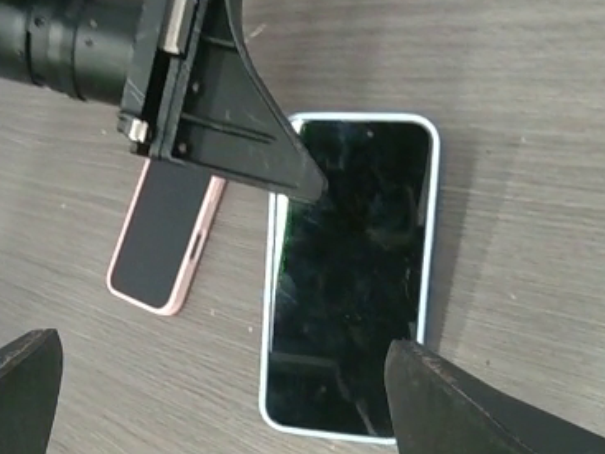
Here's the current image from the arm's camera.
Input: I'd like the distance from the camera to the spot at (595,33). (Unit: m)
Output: 0.344 metres
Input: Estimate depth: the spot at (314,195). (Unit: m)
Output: 0.323 metres
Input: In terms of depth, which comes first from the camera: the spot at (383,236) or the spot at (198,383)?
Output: the spot at (383,236)
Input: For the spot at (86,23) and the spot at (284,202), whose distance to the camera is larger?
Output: the spot at (284,202)
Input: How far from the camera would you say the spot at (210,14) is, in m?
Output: 0.305 metres
